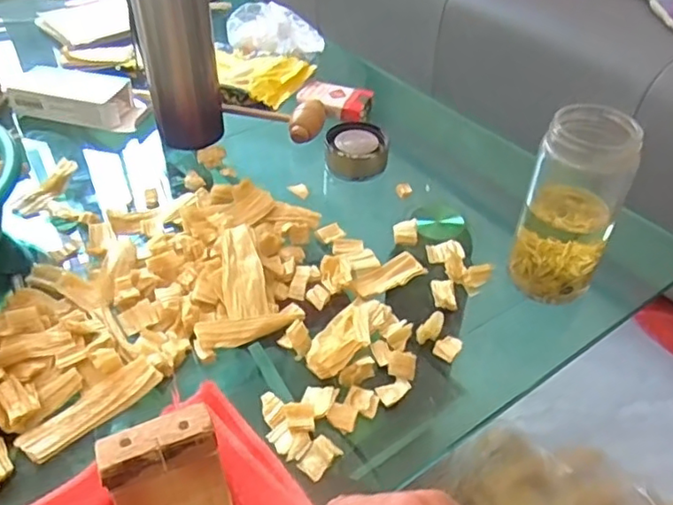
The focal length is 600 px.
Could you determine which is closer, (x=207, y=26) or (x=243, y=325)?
(x=243, y=325)

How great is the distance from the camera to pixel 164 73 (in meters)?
0.621

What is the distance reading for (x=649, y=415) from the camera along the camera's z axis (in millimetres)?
934

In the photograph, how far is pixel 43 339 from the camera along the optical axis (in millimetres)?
443

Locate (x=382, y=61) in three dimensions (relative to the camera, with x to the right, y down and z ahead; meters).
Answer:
(0.102, -0.427, 1.340)

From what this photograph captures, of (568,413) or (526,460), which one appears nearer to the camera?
(526,460)

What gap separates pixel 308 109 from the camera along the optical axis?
0.679m

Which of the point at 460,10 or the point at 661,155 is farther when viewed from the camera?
the point at 460,10

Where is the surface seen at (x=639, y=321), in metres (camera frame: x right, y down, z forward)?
(0.527, 0.119, 1.040)

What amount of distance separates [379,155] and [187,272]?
0.241 metres

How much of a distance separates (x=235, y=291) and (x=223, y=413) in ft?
0.345

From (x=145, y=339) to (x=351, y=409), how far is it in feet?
0.551

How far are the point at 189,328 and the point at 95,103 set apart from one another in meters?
0.356

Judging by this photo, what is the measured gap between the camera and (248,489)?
0.375 metres

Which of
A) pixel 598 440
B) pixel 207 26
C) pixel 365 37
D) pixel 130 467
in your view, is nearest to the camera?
pixel 130 467

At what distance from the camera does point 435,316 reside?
18.40 inches

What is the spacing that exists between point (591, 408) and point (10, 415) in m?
0.832

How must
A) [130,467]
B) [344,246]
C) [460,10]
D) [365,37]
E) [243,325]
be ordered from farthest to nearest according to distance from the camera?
1. [365,37]
2. [460,10]
3. [344,246]
4. [243,325]
5. [130,467]

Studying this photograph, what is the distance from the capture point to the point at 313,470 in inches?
15.33

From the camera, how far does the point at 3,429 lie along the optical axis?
0.402 meters

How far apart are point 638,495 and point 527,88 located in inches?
25.06

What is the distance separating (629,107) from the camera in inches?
34.22

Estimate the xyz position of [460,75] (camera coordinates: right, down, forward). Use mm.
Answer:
(222, -317, 1074)
